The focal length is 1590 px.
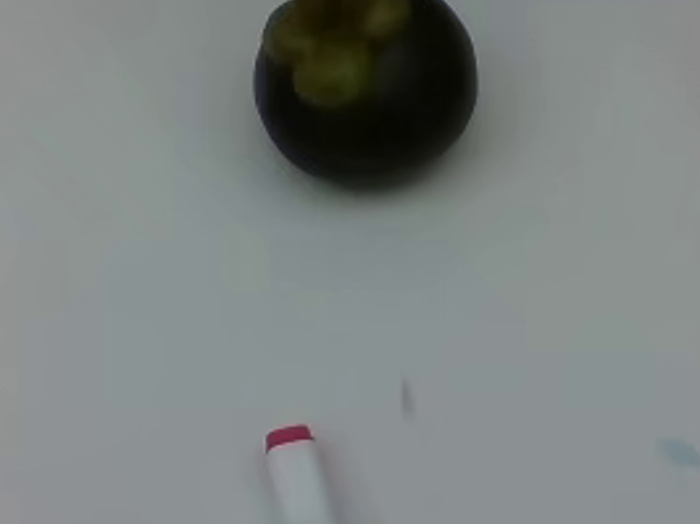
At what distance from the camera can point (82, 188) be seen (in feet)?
1.451

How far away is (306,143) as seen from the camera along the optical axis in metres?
0.416

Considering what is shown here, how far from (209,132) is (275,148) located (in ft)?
0.065

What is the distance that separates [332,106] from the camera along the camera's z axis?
1.332 feet

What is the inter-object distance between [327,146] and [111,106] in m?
0.080

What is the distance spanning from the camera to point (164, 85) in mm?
465

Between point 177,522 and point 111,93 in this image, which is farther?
point 111,93

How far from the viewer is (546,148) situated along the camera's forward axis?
448 mm

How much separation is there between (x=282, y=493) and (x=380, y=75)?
4.23 inches

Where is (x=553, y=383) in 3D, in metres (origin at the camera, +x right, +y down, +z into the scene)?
(0.051, 0.030, 0.400)

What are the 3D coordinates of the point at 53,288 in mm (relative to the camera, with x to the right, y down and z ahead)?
(-78, 7, 422)

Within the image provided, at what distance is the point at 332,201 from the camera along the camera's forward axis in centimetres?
43.7

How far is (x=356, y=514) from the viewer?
1.245 feet

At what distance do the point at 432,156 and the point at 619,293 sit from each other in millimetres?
61

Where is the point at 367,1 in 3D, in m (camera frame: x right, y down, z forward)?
(0.004, -0.066, 0.399)

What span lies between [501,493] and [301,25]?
0.128 metres

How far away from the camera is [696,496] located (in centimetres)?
38.0

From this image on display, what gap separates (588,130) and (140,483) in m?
0.163

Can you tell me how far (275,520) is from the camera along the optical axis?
14.96 inches
